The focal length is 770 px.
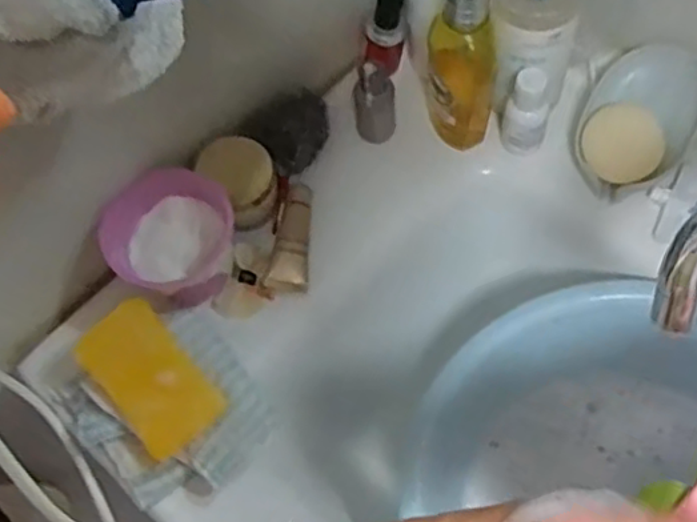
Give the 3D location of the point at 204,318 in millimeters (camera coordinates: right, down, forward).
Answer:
(-104, 42, 562)

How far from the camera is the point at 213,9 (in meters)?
0.51

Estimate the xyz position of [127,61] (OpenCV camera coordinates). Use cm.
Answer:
(-10.5, -9.5, 37.6)

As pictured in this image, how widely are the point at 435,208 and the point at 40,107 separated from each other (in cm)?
35.9

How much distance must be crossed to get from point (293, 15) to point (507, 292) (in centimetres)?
29.3

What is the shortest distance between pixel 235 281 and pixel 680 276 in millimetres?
327

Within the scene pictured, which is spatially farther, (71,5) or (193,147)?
(193,147)

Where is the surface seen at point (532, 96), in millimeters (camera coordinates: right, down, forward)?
(133, -119, 549)

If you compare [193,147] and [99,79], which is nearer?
[99,79]

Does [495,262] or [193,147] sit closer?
[193,147]

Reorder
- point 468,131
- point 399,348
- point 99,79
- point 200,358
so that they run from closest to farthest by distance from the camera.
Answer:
point 99,79 → point 200,358 → point 468,131 → point 399,348

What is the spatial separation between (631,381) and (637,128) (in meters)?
0.20

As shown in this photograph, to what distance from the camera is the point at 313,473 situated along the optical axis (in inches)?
23.45

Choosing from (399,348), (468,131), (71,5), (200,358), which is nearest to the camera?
(71,5)

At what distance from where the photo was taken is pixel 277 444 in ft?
1.85

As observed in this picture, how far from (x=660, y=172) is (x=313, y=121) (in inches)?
10.61

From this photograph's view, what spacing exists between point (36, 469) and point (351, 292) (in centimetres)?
32.6

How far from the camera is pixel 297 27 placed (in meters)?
0.57

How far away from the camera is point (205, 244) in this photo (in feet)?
1.77

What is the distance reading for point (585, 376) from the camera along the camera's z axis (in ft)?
1.95

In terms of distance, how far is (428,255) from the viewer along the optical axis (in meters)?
0.65

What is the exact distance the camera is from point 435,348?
66.3cm

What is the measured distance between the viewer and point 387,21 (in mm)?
586
